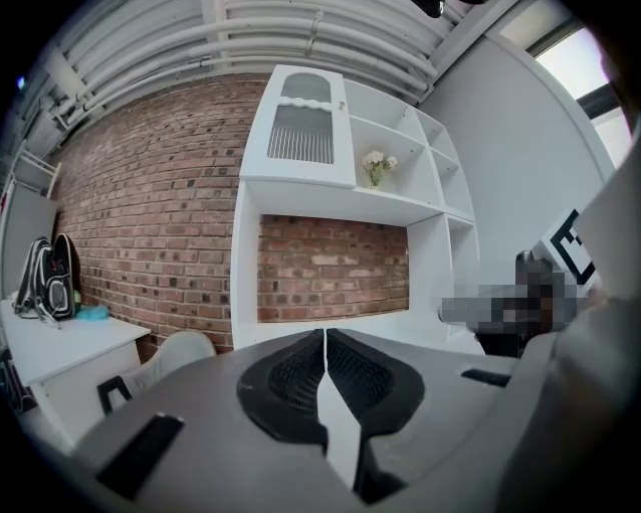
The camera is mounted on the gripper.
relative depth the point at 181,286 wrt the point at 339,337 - 434 mm.
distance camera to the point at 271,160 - 335 mm.
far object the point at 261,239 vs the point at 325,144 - The point at 261,239.
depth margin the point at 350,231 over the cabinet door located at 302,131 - 348 mm.
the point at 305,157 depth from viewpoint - 360 mm.
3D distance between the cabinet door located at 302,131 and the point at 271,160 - 147 mm.
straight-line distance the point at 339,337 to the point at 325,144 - 469 mm.
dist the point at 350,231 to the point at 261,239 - 407 mm.
